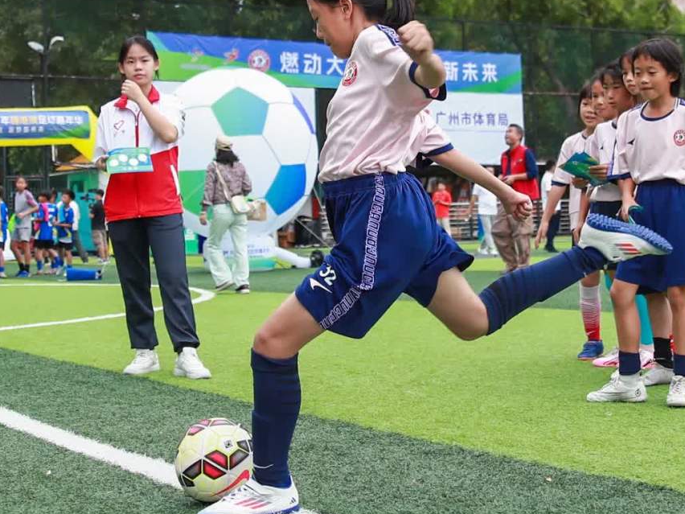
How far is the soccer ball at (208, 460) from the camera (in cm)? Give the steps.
Edges: (211, 417), (211, 503)
Actual span ≈ 26.0 cm
Apparent span = 503 - 417 = 86 px
Focal length ≈ 1100 px
Depth = focal length * actual span / apparent span = 1100 * 26.0 / 86 = 332.6 cm
